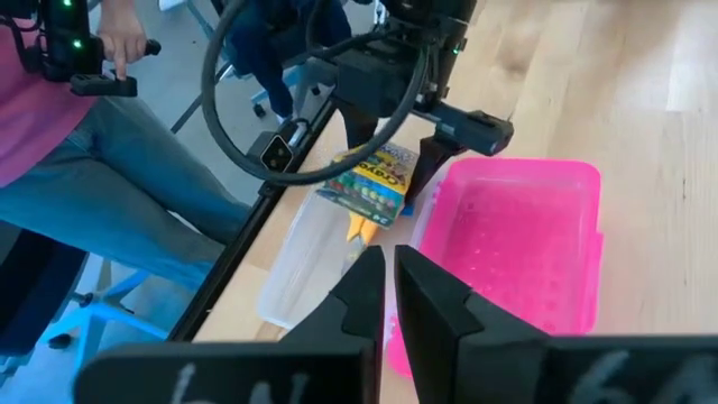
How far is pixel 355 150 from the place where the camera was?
33.4cm

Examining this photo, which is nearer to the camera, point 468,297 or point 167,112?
point 468,297

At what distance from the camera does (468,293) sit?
0.07m

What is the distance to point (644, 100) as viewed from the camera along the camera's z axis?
38.0 centimetres

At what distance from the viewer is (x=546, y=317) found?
0.976 ft

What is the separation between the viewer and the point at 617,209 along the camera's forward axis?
329 mm

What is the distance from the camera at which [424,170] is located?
315mm

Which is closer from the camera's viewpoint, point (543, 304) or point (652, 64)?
point (543, 304)

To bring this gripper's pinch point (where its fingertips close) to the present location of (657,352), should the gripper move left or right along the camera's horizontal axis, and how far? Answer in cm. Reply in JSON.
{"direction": "right", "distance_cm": 1.8}

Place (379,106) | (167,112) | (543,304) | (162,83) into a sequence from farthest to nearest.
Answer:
(162,83) > (167,112) > (543,304) > (379,106)

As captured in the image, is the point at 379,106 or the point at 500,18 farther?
the point at 500,18

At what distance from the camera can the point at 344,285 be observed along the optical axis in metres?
0.08

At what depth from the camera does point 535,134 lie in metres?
0.40

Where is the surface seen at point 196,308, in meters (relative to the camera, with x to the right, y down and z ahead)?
(-0.179, 0.120, 0.404)

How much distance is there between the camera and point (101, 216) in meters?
0.72

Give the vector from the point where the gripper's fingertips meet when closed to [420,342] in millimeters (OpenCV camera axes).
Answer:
(4, 14, -26)

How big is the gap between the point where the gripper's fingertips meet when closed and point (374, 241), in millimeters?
277

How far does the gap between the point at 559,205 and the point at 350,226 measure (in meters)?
0.21

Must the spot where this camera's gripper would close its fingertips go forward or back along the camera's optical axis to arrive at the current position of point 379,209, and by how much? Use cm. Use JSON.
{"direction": "forward", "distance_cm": 19.3}

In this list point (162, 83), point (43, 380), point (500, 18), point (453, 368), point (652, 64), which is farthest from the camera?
point (162, 83)

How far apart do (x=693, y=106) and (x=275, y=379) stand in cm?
48.9

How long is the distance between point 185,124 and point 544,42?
6.615 feet

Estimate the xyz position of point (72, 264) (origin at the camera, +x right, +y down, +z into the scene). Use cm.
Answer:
(-82.4, 18.5, 103.9)

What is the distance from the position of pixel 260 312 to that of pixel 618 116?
43.1 centimetres

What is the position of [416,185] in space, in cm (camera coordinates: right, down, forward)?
(5.4, -1.3, 32.4)

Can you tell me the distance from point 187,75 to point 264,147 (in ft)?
7.52
